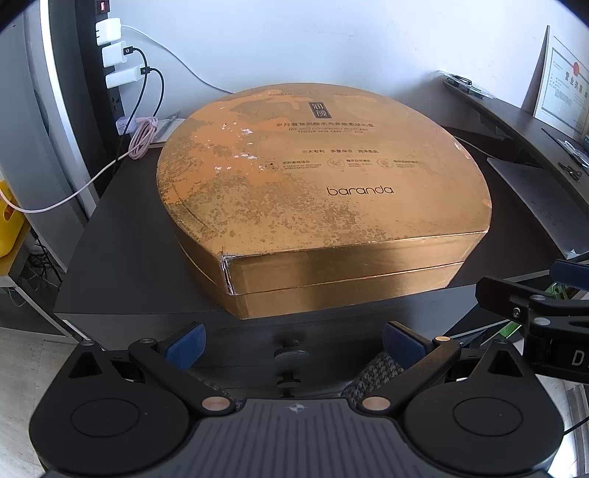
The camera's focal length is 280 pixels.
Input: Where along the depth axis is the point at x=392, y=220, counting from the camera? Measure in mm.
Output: 196 mm
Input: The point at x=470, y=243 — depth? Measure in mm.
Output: 209 mm
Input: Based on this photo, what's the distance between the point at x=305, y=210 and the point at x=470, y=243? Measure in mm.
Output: 150 mm
